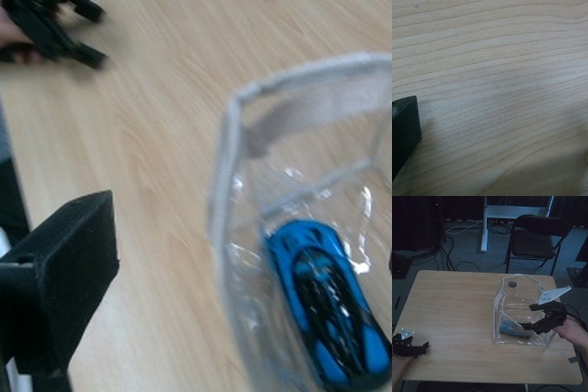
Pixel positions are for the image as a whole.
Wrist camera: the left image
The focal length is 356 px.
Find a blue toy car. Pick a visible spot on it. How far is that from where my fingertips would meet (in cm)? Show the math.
Where the fingertips would meet: pixel (246, 216), depth ≈ 11.2 cm
Blue toy car: pixel (329, 301), depth ≈ 29.3 cm
Forward = object depth - fingertip depth = 29.3 - 11.2 = 18.1 cm
Right of the fingertips ≈ 8.3 cm
Down from the fingertips ≈ 8.1 cm
Straight-line distance = √(forward² + right² + down²) = √(18.1² + 8.3² + 8.1²) = 21.5 cm
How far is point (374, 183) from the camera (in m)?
0.377
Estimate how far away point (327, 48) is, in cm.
48.0
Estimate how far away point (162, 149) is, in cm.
40.8
